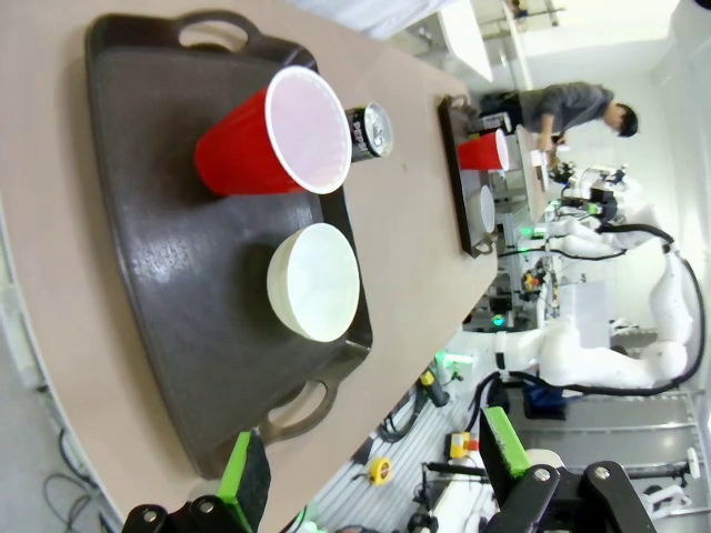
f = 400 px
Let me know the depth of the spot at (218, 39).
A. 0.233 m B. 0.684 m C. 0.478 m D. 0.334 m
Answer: D. 0.334 m
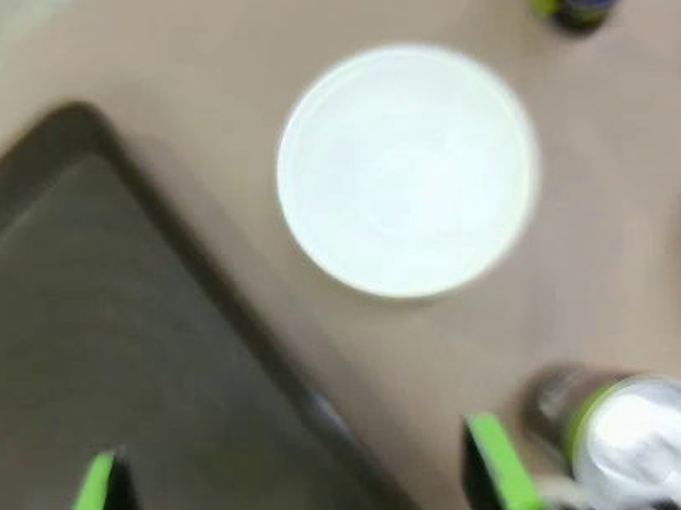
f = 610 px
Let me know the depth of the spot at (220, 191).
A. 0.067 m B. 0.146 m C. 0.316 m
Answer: C. 0.316 m
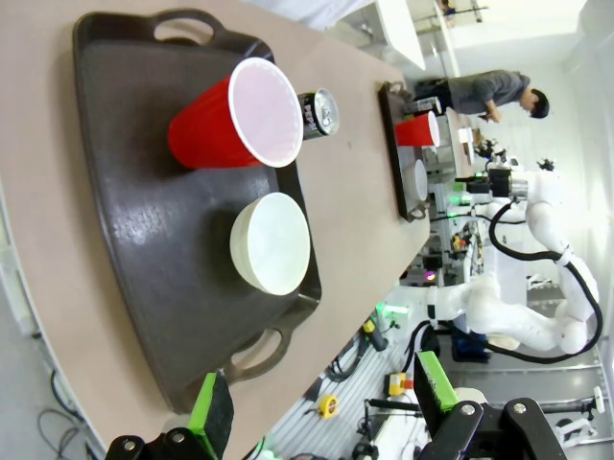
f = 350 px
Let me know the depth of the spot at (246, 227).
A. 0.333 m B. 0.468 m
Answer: A. 0.333 m
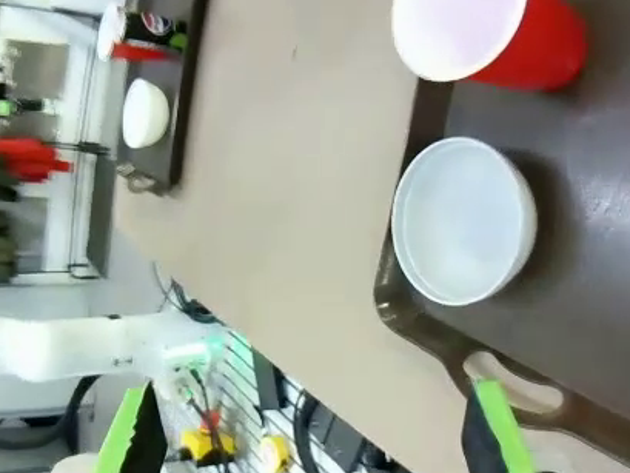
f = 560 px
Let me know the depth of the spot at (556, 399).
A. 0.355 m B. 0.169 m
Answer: A. 0.355 m
